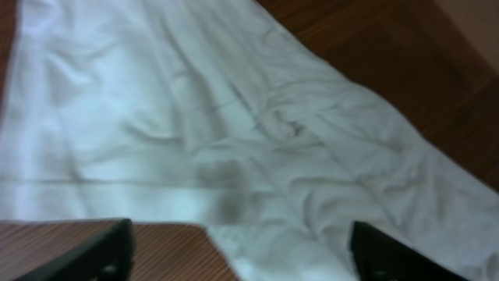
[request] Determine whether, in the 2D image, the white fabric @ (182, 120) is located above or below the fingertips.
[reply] In the 2D image, the white fabric @ (182, 120) is above the fingertips.
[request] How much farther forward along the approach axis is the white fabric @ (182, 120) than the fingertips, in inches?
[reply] 3.3 in from the fingertips.
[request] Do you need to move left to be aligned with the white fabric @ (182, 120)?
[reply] Yes
